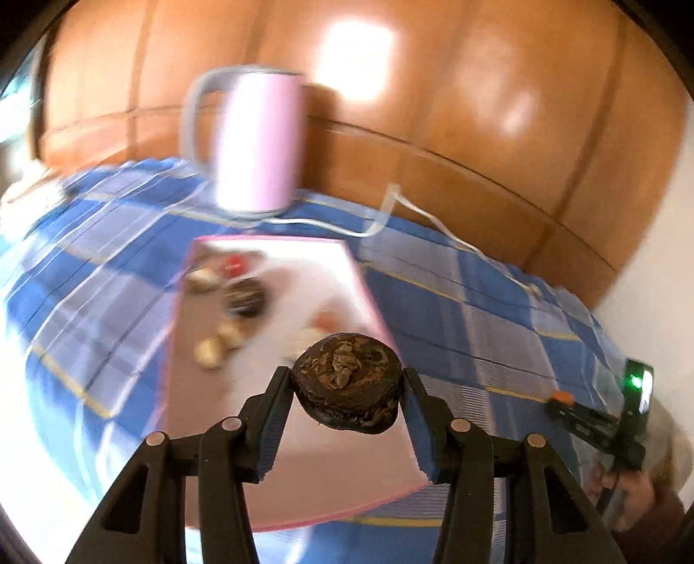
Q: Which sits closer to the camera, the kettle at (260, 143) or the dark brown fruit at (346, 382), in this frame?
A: The dark brown fruit
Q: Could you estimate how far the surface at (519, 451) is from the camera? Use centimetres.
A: 6.1cm
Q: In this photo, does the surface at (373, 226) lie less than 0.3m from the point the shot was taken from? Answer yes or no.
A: No
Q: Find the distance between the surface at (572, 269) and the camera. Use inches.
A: 20.8in
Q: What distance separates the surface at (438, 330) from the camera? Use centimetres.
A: 32.0cm
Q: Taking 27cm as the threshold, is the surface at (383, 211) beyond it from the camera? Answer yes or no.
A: Yes
